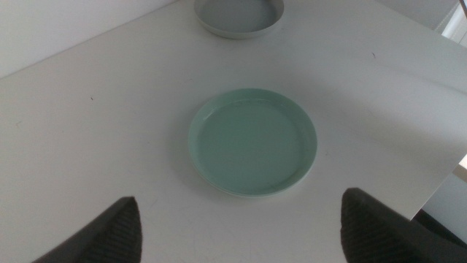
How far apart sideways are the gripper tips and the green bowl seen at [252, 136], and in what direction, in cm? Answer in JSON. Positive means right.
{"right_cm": 2.4}
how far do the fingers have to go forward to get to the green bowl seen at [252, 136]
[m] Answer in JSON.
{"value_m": 0.355}
